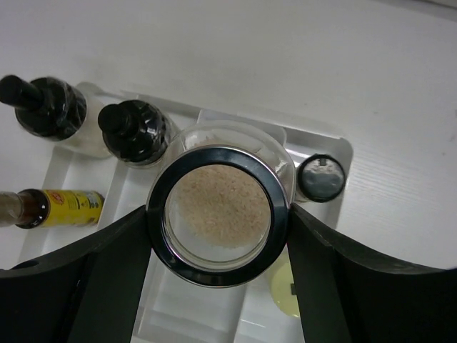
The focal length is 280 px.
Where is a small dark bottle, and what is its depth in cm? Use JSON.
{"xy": [138, 132], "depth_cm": 23.5}
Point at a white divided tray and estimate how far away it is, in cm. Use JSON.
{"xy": [180, 311], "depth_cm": 33.0}
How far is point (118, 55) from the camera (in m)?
0.378
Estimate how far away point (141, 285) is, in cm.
12.5
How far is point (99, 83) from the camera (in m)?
0.375
